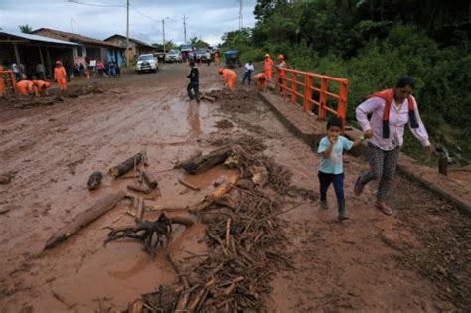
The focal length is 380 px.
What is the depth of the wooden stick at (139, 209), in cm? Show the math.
Opposite edges: (142, 197), (138, 222)
Real size ≈ 32.1 cm
Size in the image = √((142 - 138)² + (222 - 197)²) = 25 px
Depth = focal length · real size / size in the image = 380 · 32.1 / 25 = 487.9 cm
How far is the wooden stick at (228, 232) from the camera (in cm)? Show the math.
Opposite edges: (228, 217), (226, 246)
Real size ≈ 32.0 cm
Size in the image = √((228 - 226)² + (246 - 217)²) = 29 px
Depth = focal length · real size / size in the image = 380 · 32.0 / 29 = 419.3 cm
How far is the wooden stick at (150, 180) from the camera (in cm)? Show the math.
Opposite edges: (142, 170), (156, 187)
Real size ≈ 32.8 cm
Size in the image = √((156 - 142)² + (187 - 170)²) = 22 px
Depth = focal length · real size / size in the image = 380 · 32.8 / 22 = 566.5 cm
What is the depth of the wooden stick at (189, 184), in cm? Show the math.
Opposite edges: (177, 179), (199, 190)
Real size ≈ 36.6 cm
Size in the image = √((199 - 177)² + (190 - 179)²) = 25 px
Depth = focal length · real size / size in the image = 380 · 36.6 / 25 = 556.3 cm
